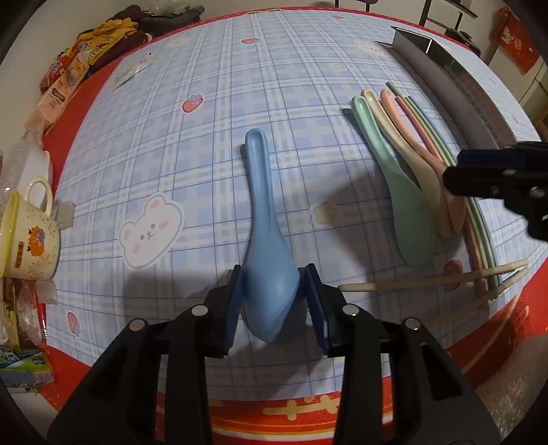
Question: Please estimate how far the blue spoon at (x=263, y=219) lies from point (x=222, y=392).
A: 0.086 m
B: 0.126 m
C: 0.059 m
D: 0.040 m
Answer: B

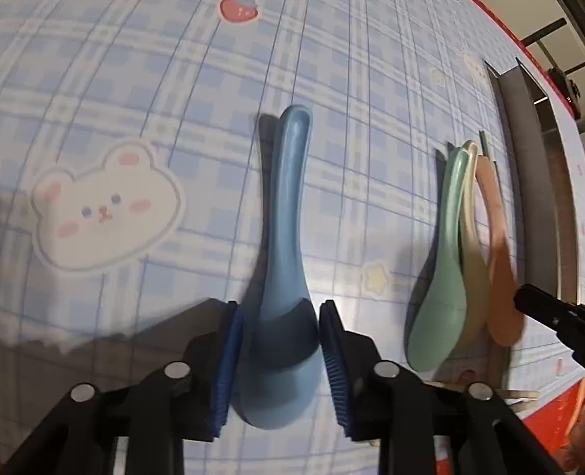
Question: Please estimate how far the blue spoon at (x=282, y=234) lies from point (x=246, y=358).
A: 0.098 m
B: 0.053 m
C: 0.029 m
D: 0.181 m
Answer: B

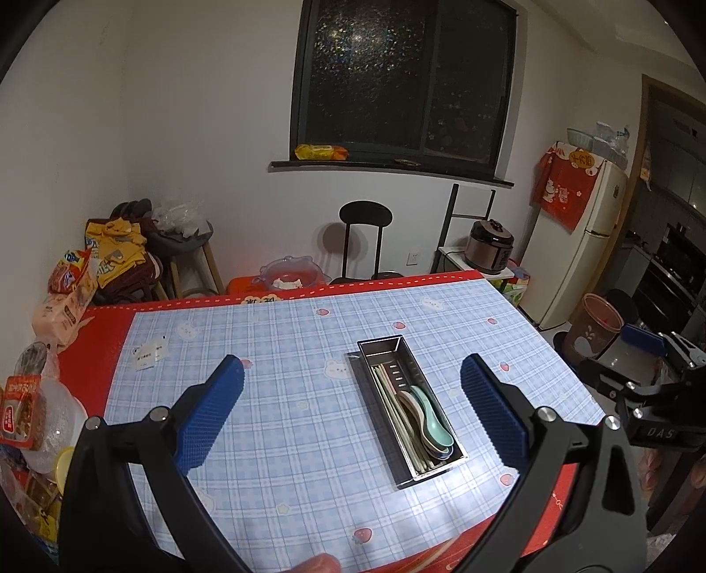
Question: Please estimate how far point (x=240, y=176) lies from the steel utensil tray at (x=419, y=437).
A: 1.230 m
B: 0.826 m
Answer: A

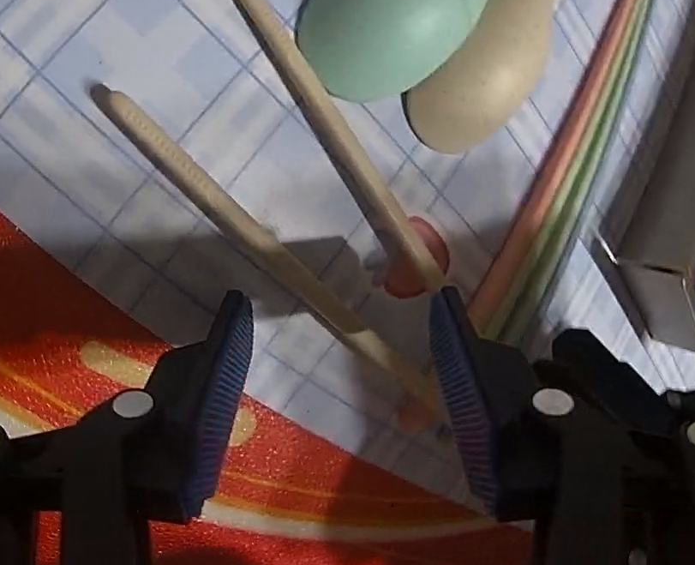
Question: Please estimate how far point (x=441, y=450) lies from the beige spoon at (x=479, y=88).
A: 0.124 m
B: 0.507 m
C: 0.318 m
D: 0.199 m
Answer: A

